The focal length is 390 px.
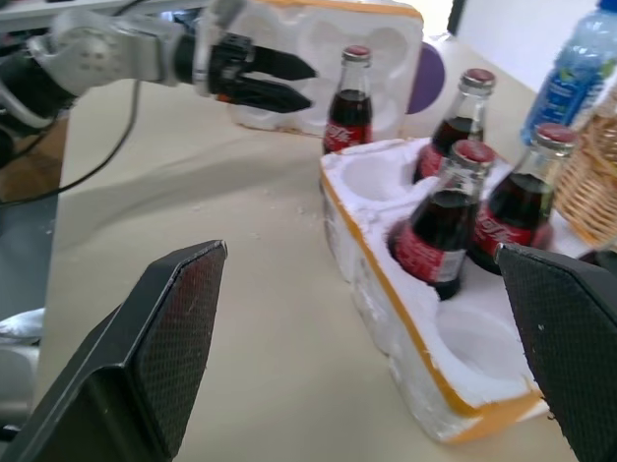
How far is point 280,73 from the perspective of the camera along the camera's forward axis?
39.9 cm

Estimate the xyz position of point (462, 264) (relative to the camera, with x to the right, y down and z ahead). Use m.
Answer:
(0.117, 0.026, 0.295)

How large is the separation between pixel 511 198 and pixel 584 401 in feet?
0.793

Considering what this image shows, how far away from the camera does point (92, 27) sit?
13.32 inches

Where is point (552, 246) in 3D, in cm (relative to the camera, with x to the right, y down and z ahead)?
(19.4, 1.2, 30.7)

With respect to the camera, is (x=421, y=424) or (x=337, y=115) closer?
(x=421, y=424)

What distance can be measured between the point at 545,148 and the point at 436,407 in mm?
184

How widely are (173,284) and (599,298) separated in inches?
2.92

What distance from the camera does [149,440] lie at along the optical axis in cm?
6.3

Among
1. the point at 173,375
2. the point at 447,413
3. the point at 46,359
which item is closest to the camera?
the point at 173,375

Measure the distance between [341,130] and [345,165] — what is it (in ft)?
0.225

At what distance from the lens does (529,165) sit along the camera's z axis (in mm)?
268

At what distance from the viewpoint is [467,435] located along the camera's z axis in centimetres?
26.9

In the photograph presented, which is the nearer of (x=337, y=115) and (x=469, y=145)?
(x=469, y=145)

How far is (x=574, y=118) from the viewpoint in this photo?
1.795ft

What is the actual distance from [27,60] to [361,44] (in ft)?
1.158

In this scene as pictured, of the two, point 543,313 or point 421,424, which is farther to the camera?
point 421,424

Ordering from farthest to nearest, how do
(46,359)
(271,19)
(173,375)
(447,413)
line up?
(271,19)
(46,359)
(447,413)
(173,375)

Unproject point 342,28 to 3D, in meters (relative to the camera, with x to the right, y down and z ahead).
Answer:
(0.041, -0.242, 0.460)

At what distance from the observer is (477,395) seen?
0.222 m

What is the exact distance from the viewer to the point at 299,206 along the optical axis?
0.465 m

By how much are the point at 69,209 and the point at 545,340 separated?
0.503 meters

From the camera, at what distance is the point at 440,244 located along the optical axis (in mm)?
271
